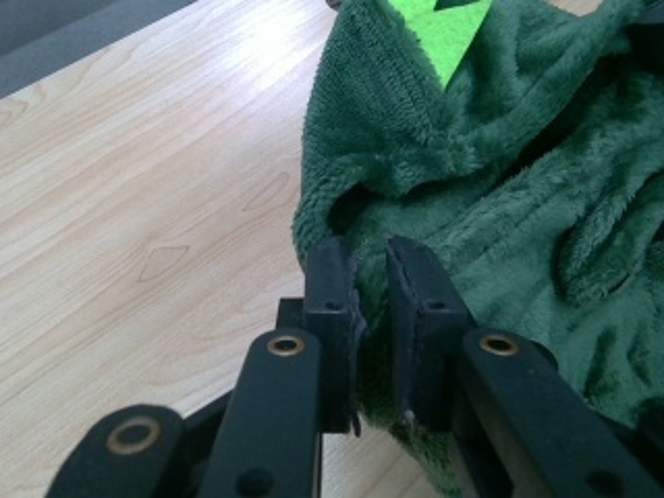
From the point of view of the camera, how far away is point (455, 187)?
0.12 metres

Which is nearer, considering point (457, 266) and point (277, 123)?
point (457, 266)

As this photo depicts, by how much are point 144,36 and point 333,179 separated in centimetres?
31.4

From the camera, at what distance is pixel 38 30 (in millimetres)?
1240

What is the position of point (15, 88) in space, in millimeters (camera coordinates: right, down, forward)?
(-809, -412, 1121)

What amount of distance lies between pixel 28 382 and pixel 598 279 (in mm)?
242

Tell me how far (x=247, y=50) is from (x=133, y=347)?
0.23 metres

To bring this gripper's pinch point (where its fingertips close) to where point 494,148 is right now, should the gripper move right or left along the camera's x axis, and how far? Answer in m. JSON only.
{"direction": "right", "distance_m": 0.032}

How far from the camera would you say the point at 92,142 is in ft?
0.93

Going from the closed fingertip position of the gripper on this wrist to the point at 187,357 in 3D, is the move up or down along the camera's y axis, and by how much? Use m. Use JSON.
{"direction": "down", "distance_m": 0.045}

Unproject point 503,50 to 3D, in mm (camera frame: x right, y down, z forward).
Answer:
(44, -51, 118)

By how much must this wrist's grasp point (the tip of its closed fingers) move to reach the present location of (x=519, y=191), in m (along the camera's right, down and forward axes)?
(0.041, -0.022, 0.001)

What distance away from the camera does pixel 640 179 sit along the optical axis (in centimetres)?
13.7

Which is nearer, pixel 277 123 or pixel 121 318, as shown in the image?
pixel 121 318

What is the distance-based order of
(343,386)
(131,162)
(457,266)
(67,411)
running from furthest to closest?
(131,162) → (67,411) → (457,266) → (343,386)

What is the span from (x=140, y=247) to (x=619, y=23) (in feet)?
0.75

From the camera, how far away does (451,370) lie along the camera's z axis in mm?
77

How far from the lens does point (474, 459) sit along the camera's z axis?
0.07 metres

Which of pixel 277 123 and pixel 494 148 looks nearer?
pixel 494 148

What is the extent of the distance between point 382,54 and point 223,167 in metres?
0.19

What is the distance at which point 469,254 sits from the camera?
103 mm

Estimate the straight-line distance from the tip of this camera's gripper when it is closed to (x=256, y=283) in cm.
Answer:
13.2

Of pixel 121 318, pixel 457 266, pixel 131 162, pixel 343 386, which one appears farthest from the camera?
pixel 131 162

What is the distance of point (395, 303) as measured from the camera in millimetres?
88

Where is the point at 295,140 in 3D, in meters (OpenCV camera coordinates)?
(-0.023, -0.069, 0.286)

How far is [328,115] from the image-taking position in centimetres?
11.1

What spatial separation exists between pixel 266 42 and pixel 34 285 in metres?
0.23
